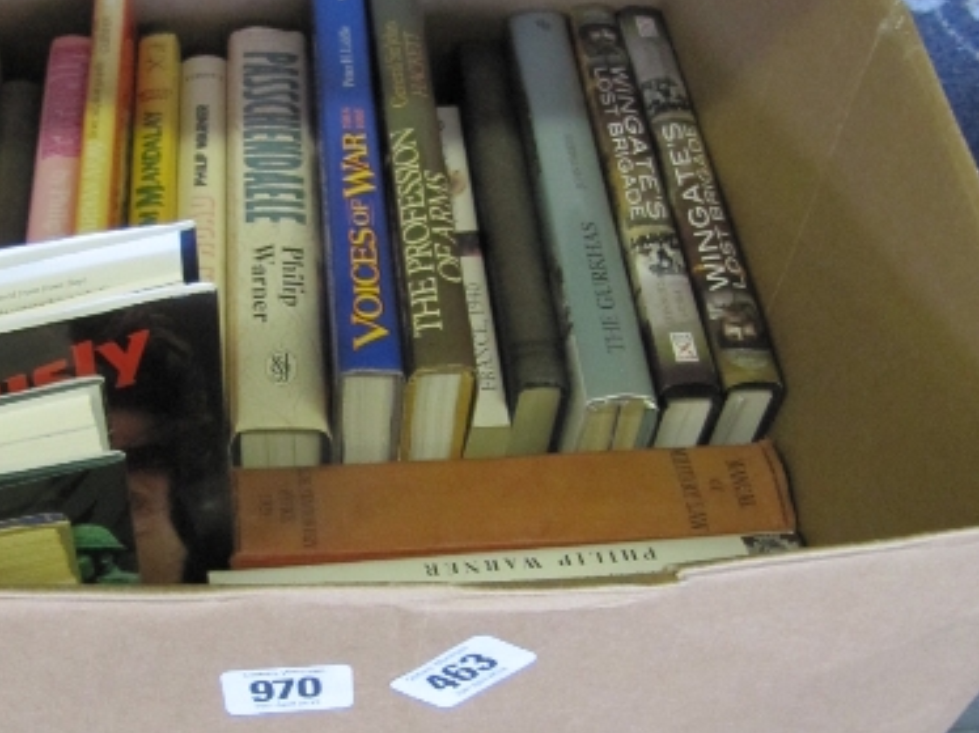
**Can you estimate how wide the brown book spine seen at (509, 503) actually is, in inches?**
About 1.3 in across.

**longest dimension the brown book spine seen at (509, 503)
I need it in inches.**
It's 8.6 in long.

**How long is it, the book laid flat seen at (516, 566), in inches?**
close to 9.0 in

